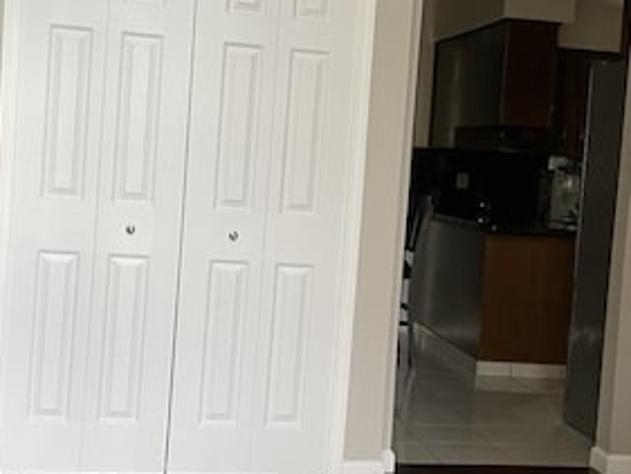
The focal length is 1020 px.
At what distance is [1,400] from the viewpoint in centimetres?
369

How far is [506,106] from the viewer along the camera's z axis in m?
6.83

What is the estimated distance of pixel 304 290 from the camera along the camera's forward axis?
3.84 m

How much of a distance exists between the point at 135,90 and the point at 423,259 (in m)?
4.22

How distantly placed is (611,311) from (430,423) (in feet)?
3.78

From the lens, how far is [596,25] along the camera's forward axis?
7365mm

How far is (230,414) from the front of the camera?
3842mm

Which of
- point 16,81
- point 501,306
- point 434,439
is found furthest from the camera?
point 501,306

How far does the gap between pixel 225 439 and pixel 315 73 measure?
1.41 m

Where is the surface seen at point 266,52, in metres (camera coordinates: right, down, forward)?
(-0.18, -0.67, 3.75)

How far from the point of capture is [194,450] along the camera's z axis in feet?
12.6

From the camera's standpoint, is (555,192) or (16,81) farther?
(555,192)

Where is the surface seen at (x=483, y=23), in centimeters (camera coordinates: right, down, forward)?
(119, -151, 723)

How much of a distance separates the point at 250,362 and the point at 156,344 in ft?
1.17

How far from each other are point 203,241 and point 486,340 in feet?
9.47

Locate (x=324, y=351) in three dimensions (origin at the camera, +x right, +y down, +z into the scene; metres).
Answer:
(0.03, 0.43, 3.88)

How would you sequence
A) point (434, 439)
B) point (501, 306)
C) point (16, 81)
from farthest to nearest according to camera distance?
point (501, 306)
point (434, 439)
point (16, 81)

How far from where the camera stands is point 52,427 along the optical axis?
3737 millimetres

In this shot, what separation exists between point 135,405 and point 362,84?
4.77 feet

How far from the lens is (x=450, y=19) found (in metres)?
7.93

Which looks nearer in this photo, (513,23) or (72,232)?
(72,232)

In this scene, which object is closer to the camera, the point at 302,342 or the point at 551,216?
the point at 302,342

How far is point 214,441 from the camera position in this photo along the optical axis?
3.84 metres
